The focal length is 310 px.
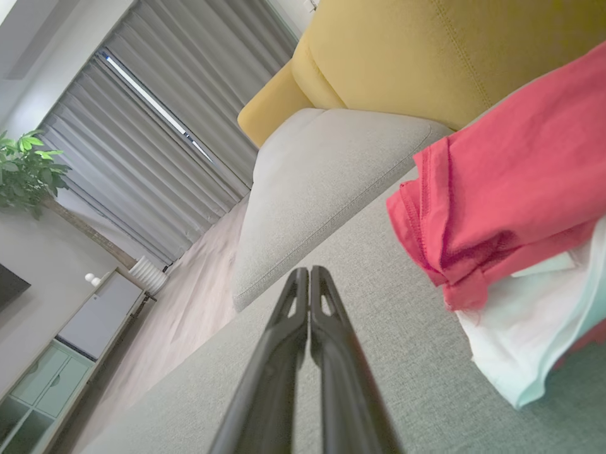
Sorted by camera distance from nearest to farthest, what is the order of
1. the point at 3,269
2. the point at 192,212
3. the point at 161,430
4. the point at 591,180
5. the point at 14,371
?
the point at 591,180 → the point at 161,430 → the point at 14,371 → the point at 3,269 → the point at 192,212

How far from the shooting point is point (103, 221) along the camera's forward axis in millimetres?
3620

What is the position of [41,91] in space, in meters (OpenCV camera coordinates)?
(-2.579, -1.340, 3.113)

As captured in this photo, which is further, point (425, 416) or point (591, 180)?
point (425, 416)

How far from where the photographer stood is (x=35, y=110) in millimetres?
3164

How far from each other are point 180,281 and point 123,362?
2.621 feet

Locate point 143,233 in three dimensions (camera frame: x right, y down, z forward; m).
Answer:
(-1.924, 0.082, 3.775)

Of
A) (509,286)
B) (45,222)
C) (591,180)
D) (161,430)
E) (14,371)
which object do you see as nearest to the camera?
(591,180)

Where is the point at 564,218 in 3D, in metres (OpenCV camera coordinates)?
(0.108, -0.004, 0.125)

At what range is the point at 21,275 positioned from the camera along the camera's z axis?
241.4 centimetres

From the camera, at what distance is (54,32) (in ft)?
9.387

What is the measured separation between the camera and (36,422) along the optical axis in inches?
64.25

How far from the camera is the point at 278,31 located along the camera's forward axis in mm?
3188

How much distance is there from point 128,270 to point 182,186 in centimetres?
115.5

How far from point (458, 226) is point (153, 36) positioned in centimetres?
380.8

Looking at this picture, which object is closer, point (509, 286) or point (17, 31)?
point (509, 286)

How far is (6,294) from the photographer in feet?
7.052

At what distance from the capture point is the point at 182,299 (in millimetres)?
2293

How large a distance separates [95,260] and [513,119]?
3.682 meters

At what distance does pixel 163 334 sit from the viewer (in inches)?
79.28

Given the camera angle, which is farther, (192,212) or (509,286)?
(192,212)

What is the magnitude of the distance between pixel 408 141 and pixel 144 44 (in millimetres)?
3501

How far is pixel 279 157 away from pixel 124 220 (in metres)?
3.126
